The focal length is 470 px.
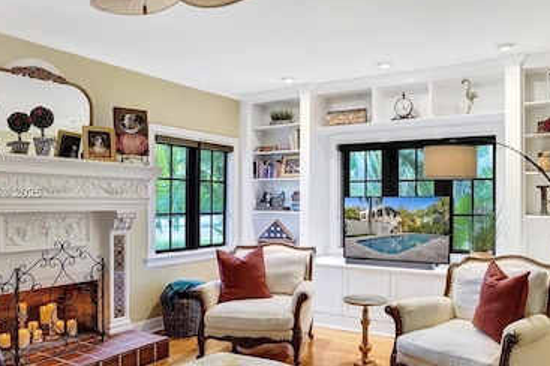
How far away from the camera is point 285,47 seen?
392cm

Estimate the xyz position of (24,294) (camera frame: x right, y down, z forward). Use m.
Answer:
(-1.90, 0.86, 3.85)

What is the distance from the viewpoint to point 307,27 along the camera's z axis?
11.3 feet

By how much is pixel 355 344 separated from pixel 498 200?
192 cm

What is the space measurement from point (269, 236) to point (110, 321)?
6.73ft

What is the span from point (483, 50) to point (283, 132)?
2.59 meters

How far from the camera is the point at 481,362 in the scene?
254cm

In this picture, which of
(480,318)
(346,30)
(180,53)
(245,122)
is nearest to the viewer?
(480,318)

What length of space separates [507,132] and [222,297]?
2.87 metres

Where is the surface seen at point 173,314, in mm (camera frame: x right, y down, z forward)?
(-930, 1226, 4495)

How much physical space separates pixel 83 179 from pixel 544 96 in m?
4.03

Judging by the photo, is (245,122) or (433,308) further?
(245,122)

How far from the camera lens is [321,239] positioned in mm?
5261

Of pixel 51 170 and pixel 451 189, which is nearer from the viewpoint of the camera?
pixel 51 170

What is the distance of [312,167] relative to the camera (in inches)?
204

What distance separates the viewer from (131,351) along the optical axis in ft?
12.0

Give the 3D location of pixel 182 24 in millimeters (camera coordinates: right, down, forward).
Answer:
(-647, -1129, 3490)

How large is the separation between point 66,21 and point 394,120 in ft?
9.63

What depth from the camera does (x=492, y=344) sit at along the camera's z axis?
272 cm

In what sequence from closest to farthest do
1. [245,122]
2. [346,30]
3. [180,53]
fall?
[346,30], [180,53], [245,122]

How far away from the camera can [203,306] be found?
3.86 m

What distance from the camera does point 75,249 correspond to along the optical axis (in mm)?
4070

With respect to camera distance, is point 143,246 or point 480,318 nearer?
point 480,318
